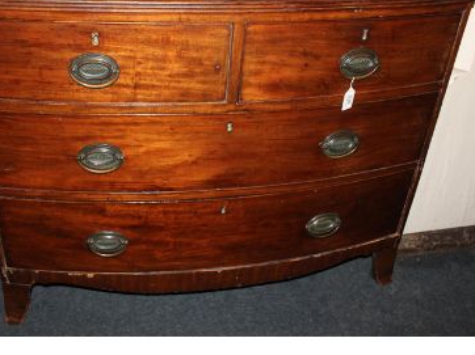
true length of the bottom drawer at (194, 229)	0.94 metres
